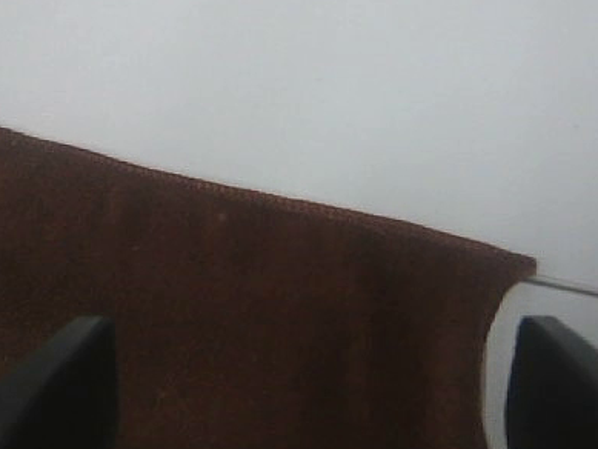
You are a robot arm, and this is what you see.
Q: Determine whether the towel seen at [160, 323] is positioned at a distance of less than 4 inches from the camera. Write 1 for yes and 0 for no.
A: 0
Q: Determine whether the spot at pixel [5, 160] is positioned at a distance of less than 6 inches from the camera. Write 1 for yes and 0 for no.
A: 0
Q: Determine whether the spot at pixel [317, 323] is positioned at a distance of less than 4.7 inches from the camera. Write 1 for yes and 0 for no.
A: 0
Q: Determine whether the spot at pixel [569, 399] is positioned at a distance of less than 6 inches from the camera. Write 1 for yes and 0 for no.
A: 1
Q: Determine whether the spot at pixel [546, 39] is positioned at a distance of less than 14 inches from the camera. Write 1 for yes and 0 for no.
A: 1
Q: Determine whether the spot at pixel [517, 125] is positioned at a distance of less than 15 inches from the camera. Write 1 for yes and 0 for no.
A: 1
